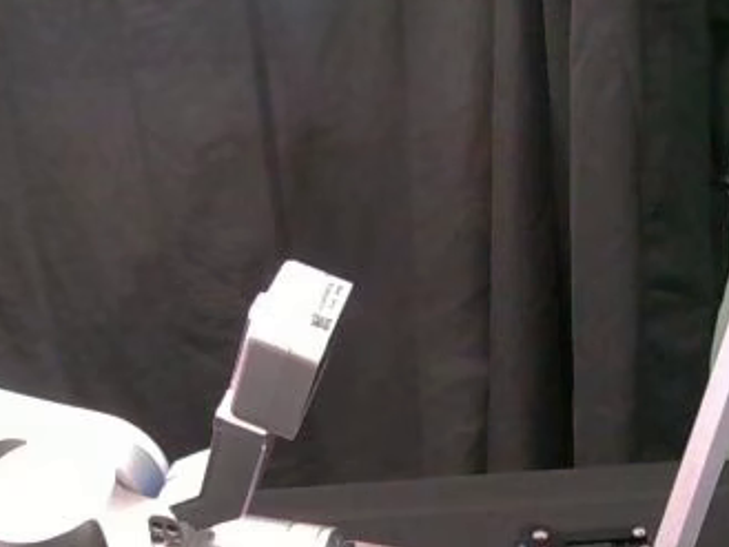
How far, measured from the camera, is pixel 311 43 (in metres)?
1.133

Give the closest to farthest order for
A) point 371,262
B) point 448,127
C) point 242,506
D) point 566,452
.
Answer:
point 242,506
point 566,452
point 448,127
point 371,262

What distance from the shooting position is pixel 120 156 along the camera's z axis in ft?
3.882

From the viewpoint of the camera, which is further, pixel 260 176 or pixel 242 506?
pixel 260 176

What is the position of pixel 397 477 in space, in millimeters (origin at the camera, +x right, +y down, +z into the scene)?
(46, 287, 1217)

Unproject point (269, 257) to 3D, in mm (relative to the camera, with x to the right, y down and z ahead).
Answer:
(-130, -20, 1184)

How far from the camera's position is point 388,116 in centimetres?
113.4

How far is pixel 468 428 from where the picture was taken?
1136 millimetres

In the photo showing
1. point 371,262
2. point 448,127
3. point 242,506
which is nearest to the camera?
point 242,506

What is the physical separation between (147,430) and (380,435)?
0.341 m

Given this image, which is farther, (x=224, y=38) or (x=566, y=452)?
(x=224, y=38)

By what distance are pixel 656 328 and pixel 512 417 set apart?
0.225 meters

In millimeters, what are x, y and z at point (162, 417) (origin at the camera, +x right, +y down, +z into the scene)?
(-293, 210, 1246)

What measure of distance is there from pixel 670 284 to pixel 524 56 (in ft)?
0.942

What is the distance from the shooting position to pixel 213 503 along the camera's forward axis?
308mm

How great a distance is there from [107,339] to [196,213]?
0.231m

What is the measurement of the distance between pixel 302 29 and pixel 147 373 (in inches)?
20.49

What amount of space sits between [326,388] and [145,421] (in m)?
0.276

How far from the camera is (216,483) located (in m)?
0.300

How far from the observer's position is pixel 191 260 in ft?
3.929

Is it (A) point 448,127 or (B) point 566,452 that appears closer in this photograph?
(B) point 566,452

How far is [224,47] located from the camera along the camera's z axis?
3.739ft

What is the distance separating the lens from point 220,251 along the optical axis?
1.191 m
